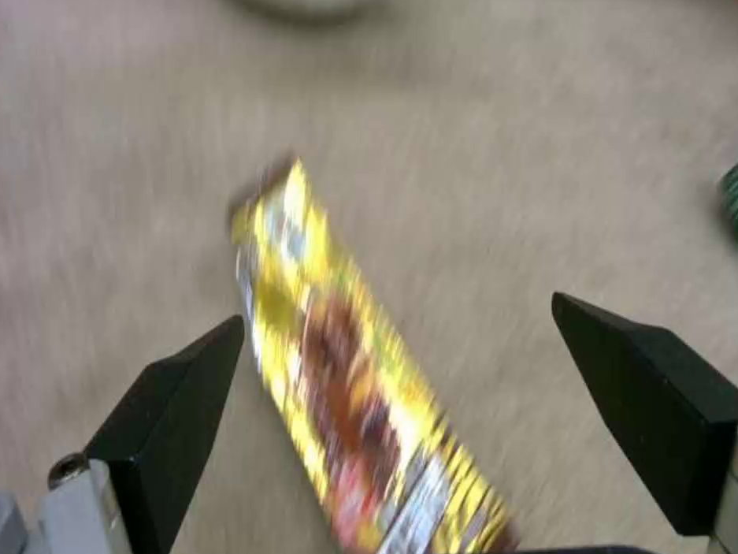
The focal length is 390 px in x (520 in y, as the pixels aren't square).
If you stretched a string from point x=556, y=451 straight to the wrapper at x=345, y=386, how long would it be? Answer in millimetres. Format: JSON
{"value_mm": 144}

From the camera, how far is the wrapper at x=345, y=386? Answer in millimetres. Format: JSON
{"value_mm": 215}

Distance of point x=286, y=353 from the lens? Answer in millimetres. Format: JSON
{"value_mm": 219}

